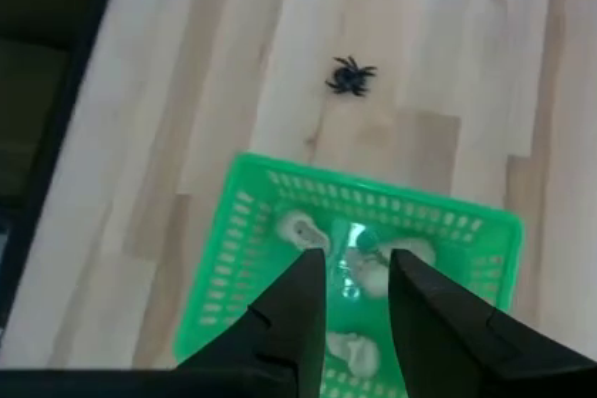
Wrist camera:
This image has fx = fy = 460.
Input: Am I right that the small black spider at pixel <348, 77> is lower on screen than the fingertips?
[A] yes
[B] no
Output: B
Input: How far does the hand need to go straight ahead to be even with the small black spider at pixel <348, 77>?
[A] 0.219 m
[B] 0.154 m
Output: A
